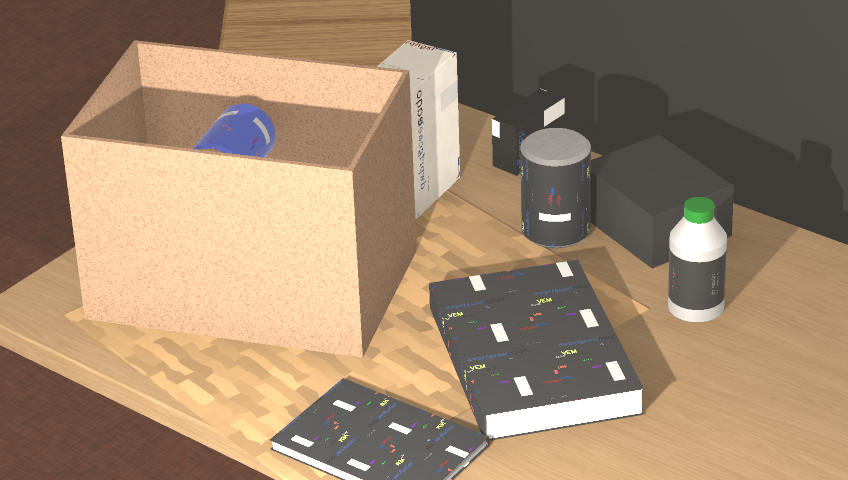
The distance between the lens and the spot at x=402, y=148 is 2.58 m.
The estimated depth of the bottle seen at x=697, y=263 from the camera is 2.53 m.
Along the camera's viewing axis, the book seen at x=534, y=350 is 2.48 m out.
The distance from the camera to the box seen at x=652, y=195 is 2.65 m.
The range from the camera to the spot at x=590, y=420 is 2.43 m.
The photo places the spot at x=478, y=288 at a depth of 2.57 m.
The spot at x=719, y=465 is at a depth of 2.37 m.
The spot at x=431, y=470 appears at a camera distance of 2.36 m.
